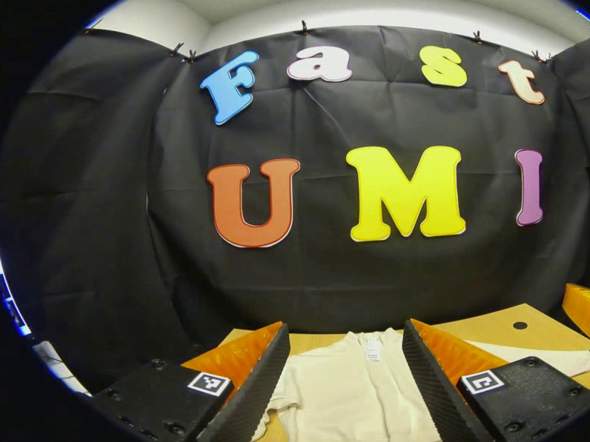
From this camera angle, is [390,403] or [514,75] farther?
[514,75]

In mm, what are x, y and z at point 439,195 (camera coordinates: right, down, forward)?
(395, -86, 565)

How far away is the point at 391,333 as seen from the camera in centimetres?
58.5

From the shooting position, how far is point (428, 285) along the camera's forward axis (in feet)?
1.946

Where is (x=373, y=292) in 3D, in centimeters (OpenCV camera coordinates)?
(21.8, 23.5, 62.7)

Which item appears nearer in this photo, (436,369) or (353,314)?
(436,369)

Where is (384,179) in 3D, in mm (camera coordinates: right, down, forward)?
(239, -131, 602)

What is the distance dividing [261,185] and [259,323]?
50.4cm

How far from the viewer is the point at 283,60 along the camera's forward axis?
68.7 centimetres

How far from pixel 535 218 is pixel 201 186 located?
112.3cm

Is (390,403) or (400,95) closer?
(390,403)

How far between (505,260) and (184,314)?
1.163m

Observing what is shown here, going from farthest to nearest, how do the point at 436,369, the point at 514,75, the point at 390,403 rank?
the point at 514,75, the point at 390,403, the point at 436,369

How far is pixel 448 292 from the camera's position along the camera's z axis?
0.579m

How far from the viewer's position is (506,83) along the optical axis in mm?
478

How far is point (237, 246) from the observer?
72.1 cm

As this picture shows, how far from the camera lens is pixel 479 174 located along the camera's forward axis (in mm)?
536

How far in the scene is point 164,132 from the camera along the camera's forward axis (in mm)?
763

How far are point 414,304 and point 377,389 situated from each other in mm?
339

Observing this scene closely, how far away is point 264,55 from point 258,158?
508mm

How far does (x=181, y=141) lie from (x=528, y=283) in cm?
135.4

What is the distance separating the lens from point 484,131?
0.527 metres

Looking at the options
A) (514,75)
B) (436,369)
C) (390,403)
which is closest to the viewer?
(436,369)
